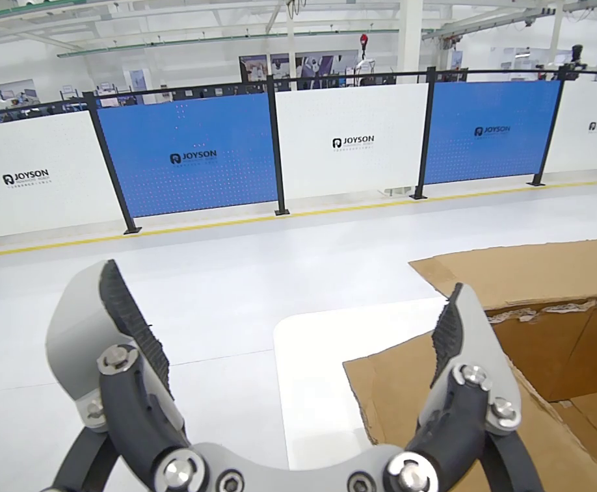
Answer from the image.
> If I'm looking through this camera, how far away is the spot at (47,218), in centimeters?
264.6 cm.
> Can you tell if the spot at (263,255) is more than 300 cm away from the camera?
No.
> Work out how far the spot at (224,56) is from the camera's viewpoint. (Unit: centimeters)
859.9 cm.
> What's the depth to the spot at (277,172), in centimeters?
284.4 cm.
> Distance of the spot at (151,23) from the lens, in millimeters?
8004 mm.
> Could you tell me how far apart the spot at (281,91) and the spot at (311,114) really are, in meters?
0.344 m.
